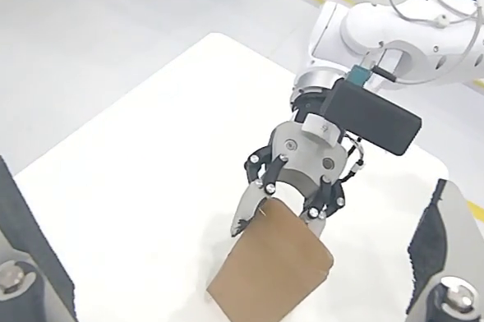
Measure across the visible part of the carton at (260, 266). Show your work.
True span: about 8.1 cm
Edges: (236, 240), (297, 305)
Span in the image = sqrt((297 - 236)^2 + (305 - 240)^2) = 89 px
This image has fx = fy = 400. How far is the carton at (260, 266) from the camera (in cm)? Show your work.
Distance = focal length * true span / span in the image = 400 * 8.1 / 89 = 36.4 cm
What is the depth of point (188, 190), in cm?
54.2
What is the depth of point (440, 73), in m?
0.417
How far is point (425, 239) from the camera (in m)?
0.110
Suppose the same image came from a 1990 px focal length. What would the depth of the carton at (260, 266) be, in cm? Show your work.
Distance = focal length * true span / span in the image = 1990 * 8.1 / 89 = 181.1 cm
